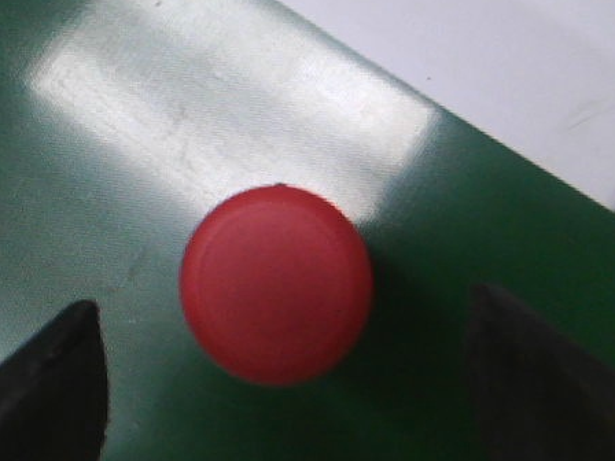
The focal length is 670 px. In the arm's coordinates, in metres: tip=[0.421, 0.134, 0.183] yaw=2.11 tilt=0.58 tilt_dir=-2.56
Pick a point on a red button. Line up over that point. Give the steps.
Red button: pixel (275, 277)
Spot straight below the gripper: (298, 342)
Gap right in the image ~ -0.005 m
Gap up in the image ~ 0.013 m
Image right, in the arm's axes = (cos(yaw), sin(yaw)) = (cos(2.11), sin(2.11)) = (-0.513, 0.858)
Image up, in the arm's axes = (-sin(yaw), cos(yaw)) = (-0.858, -0.513)
Move = gap right * image right + gap up * image up = -0.005 * (-0.513, 0.858) + 0.013 * (-0.858, -0.513) = (-0.009, -0.011) m
Goal = tip + move = (0.421, 0.134) + (-0.009, -0.011) = (0.412, 0.123) m
Distance to move = sqrt((-0.009)**2 + (-0.011)**2) = 0.014 m
Lined up before moving (within 0.02 m)? 0.014 < 0.02, so yes
